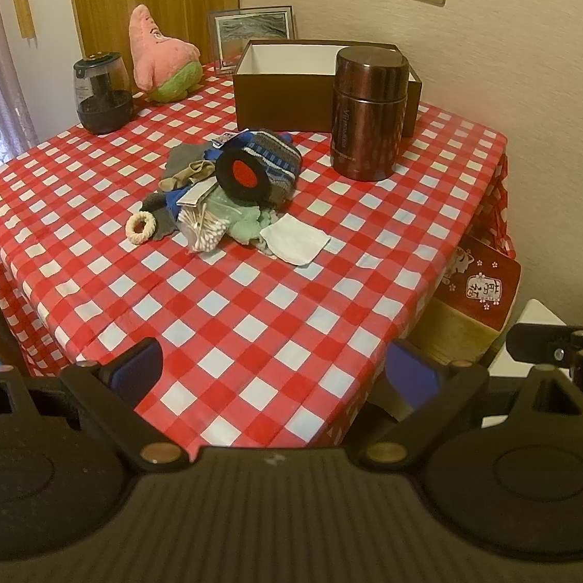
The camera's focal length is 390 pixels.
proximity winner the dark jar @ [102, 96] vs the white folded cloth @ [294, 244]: The white folded cloth
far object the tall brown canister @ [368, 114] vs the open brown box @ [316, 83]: The open brown box
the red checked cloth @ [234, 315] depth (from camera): 41.7 centimeters
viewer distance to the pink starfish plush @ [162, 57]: 74.1 centimeters
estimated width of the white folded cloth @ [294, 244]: 7.5 centimeters
